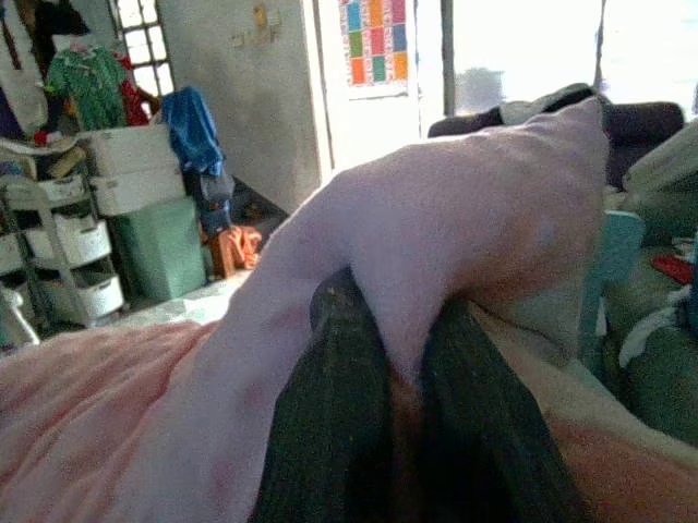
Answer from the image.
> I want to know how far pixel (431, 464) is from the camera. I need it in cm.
6.5 centimeters.
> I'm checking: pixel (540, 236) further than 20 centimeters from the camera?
No.
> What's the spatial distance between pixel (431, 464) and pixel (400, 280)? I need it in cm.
2.9 centimeters.
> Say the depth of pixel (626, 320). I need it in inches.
41.4 inches.
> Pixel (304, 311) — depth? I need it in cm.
10.0 centimeters.
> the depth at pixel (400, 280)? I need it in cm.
7.5 centimeters.
